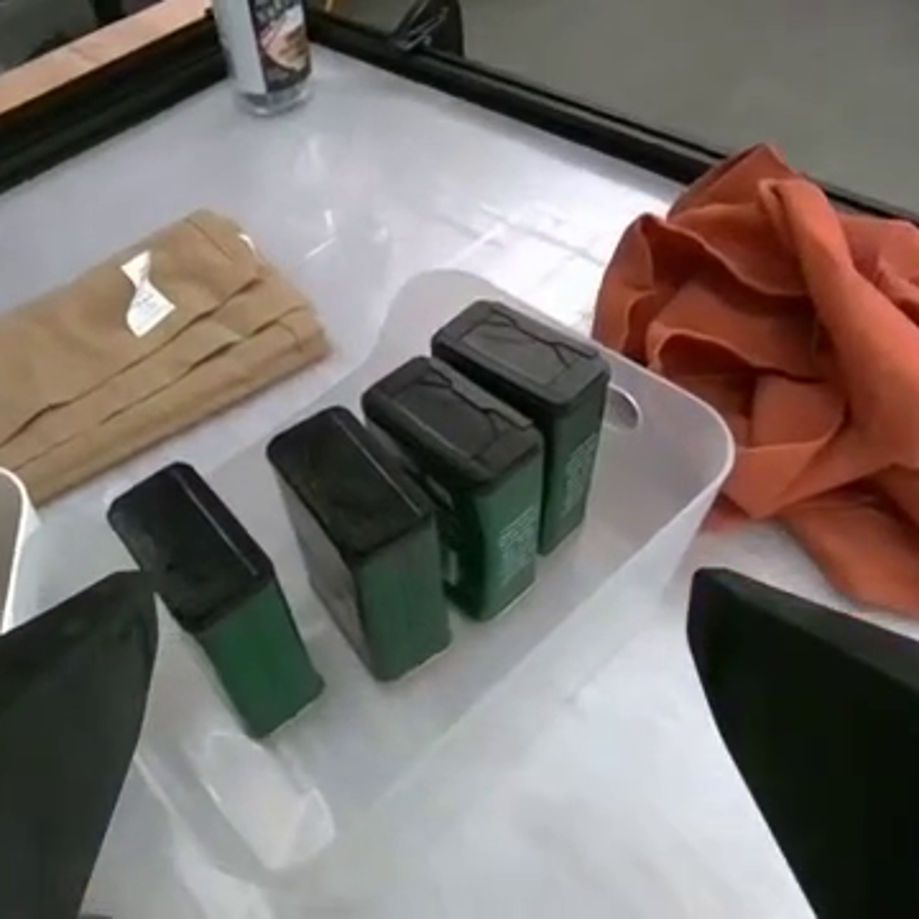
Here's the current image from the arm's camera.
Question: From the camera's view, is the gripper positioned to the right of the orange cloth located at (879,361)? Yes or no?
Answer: no

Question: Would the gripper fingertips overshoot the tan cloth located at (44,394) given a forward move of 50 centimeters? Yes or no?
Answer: yes

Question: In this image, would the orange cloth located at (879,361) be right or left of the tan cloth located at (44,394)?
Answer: right

